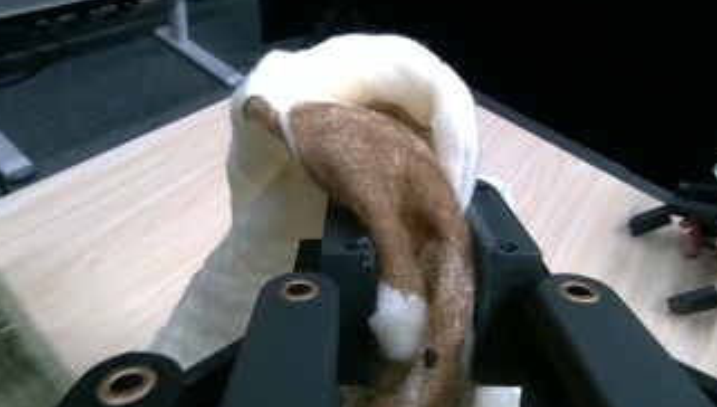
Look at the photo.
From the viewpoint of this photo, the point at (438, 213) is 8.5 centimeters away.
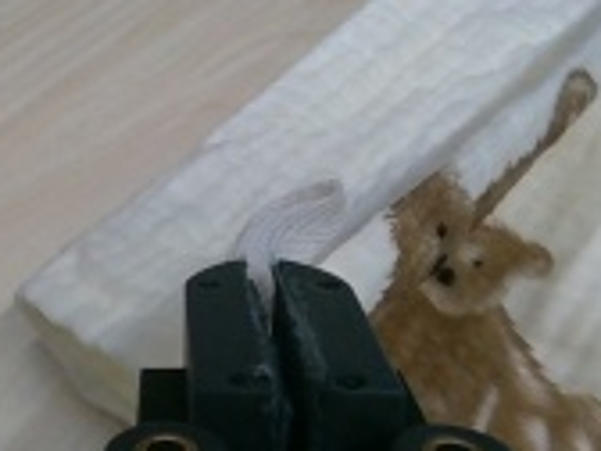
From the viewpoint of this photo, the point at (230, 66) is 23.1 centimeters away.
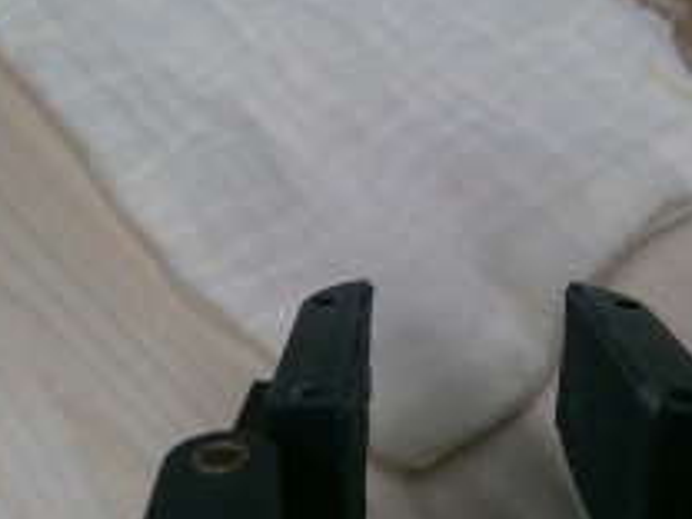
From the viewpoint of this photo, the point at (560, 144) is 14.4 centimeters away.
